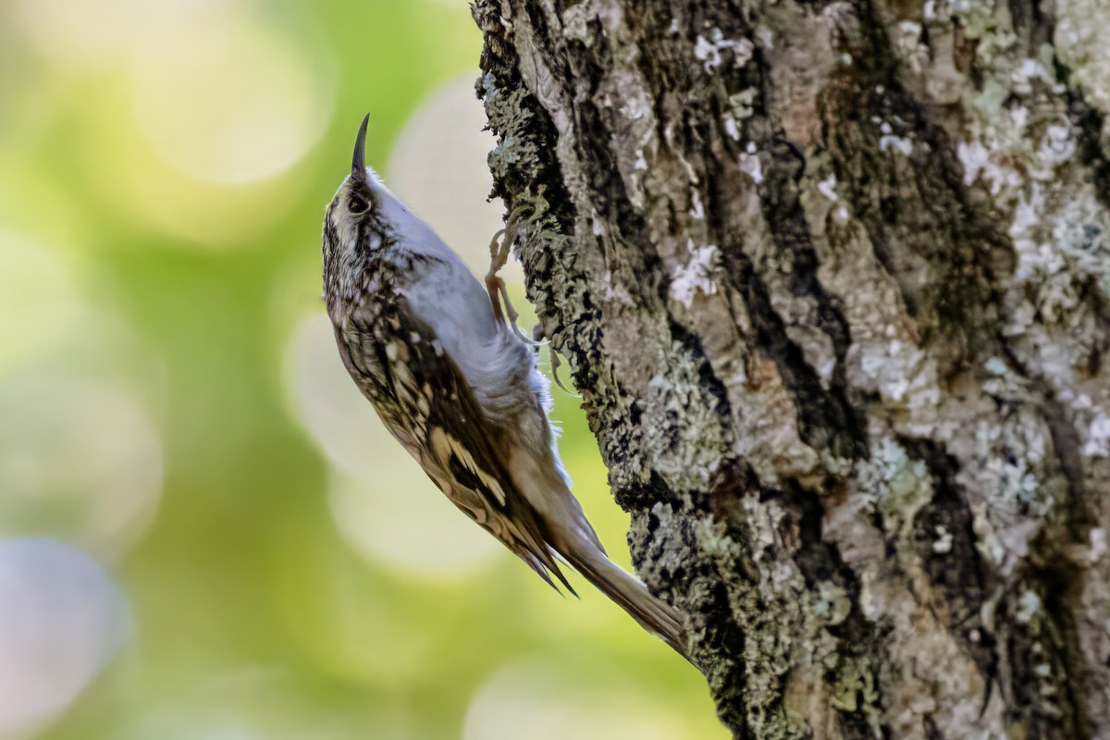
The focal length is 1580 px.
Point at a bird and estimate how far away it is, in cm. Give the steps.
Position in the image: (460, 386)
Edges: (335, 195), (686, 657)
Size in the image = sqrt((686 - 335)^2 + (657 - 195)^2) = 580 px
Actual size: about 11.4 cm
Depth = focal length * actual size / size in the image = 1580 * 11.4 / 580 = 31.1 cm
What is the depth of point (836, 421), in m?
0.196
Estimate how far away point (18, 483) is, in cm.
42.9
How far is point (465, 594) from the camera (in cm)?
41.6
